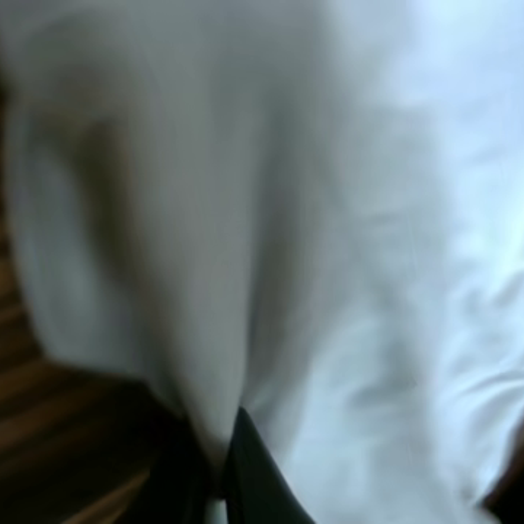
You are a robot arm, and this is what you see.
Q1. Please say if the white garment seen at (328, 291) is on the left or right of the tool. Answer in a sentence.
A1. From the hand's current position, the white garment seen at (328, 291) is to the right.

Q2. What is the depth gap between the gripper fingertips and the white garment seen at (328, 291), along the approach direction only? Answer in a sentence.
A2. In the gripper's forward direction, the gap from the tips to the white garment seen at (328, 291) measures 3.1 cm.

